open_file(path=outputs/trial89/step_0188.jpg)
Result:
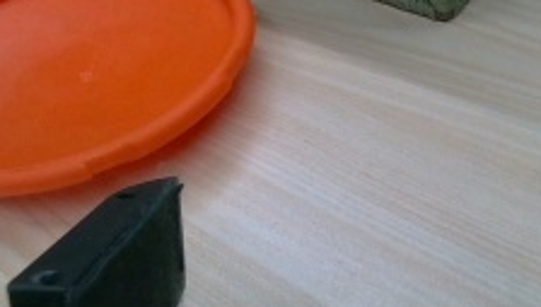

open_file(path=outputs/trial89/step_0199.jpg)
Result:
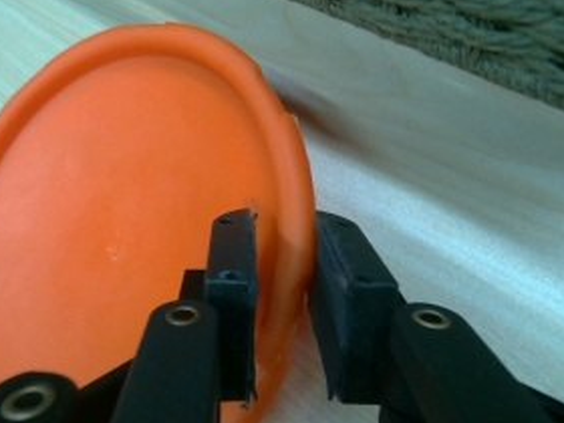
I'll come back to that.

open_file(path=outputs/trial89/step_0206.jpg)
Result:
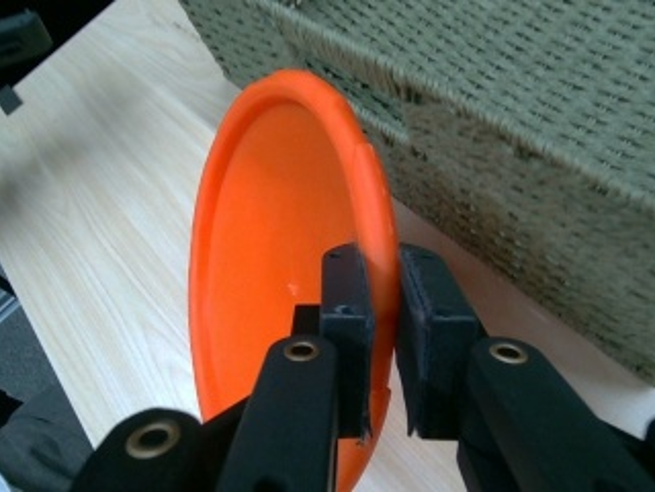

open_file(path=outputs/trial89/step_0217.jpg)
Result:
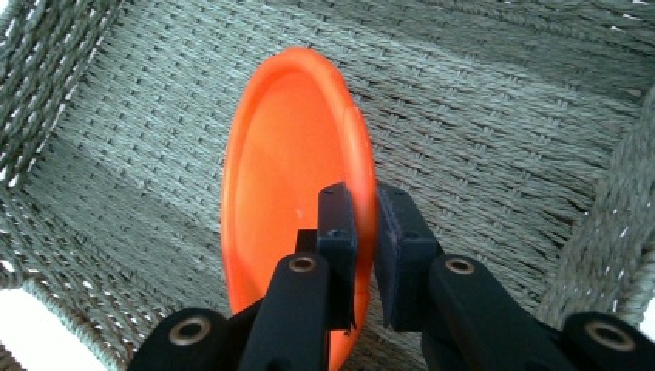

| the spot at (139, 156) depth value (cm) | 25.8 |
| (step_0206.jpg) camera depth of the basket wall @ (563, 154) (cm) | 14.3 |
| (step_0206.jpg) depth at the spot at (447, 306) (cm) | 7.5 |
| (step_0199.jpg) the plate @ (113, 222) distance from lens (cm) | 13.5 |
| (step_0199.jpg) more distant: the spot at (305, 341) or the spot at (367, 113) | spot at (367, 113) |
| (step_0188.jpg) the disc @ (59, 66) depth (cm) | 24.1 |
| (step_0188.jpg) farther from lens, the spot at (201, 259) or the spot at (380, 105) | spot at (380, 105) |
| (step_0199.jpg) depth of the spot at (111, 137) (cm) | 14.7 |
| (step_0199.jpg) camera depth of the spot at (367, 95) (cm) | 14.7 |
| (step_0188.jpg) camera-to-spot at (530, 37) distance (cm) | 21.7 |
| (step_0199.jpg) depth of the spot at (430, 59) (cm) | 14.6 |
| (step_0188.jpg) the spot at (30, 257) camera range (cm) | 18.2 |
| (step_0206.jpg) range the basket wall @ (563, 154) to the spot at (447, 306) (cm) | 9.6 |
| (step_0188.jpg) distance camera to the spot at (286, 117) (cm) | 20.7 |
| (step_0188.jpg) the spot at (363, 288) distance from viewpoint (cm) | 15.4 |
